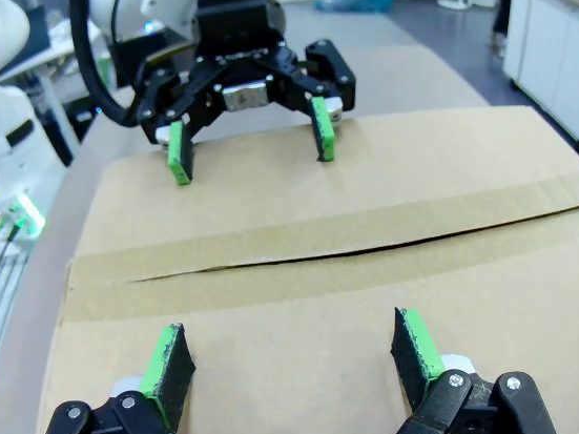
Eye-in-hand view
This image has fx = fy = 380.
(1) Let me know the depth of the spot at pixel 41,34.
Solution: About 129.9 centimetres
(2) Estimate the distance that separates the spot at pixel 481,129 and the spot at pixel 457,52.
Solution: About 307.4 centimetres
(3) How far is the spot at pixel 478,197 from me, looking through this camera?
Solution: About 20.3 centimetres
(4) In terms of depth, which comes first from the camera: the spot at pixel 481,129 or the spot at pixel 378,220?
Solution: The spot at pixel 378,220
(5) please estimate depth for the spot at pixel 551,173
Solution: About 20.9 centimetres
(6) How far away from the viewer does the spot at pixel 457,52 sit?
Solution: About 275.1 centimetres
